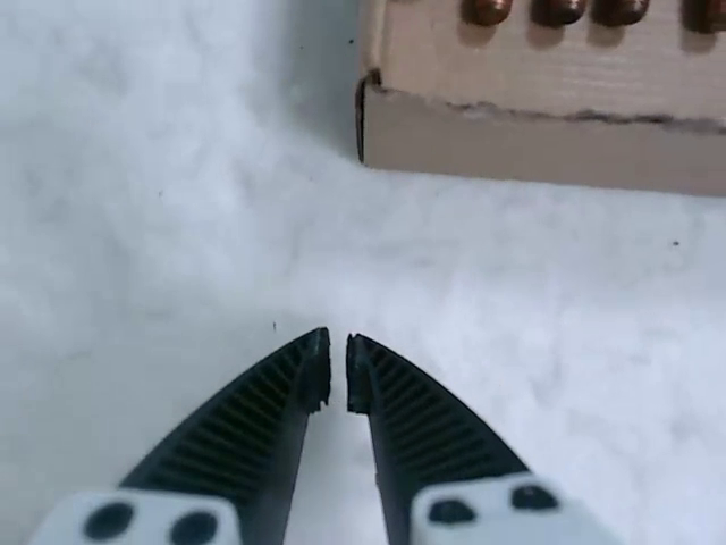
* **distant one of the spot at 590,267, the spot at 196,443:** The spot at 590,267
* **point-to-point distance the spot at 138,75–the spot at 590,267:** 13.7 centimeters
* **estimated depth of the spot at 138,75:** 14.5 centimeters
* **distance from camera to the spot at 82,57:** 14.6 centimeters
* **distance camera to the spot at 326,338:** 12.7 centimeters
